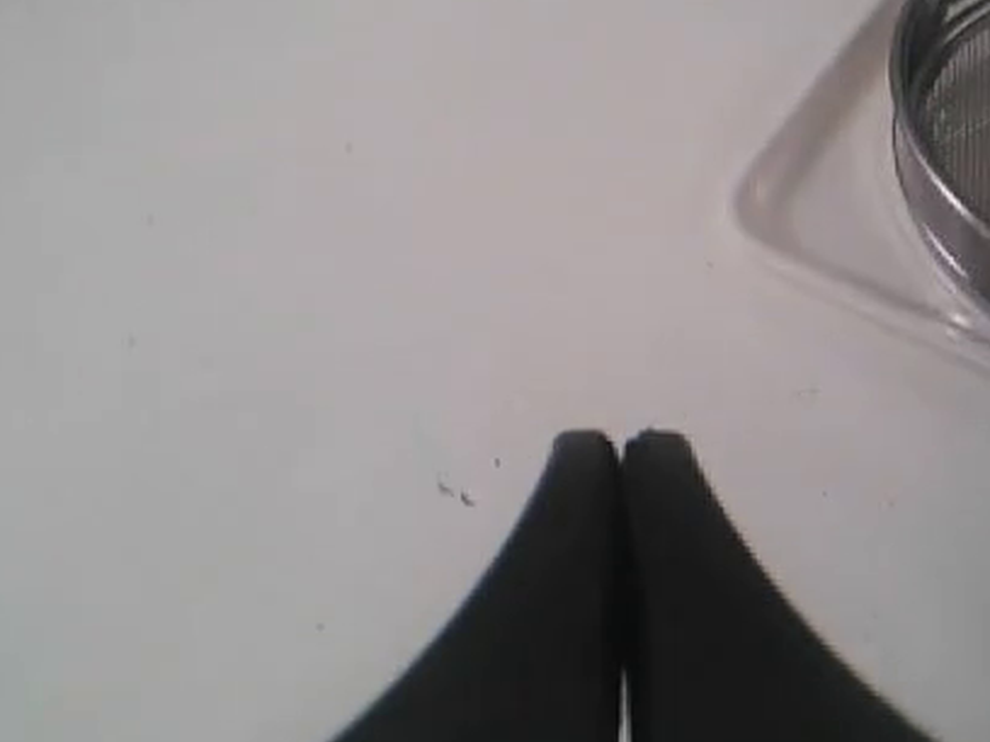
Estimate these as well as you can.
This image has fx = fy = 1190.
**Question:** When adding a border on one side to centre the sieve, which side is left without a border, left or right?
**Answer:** Left

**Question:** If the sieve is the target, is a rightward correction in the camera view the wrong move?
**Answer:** No

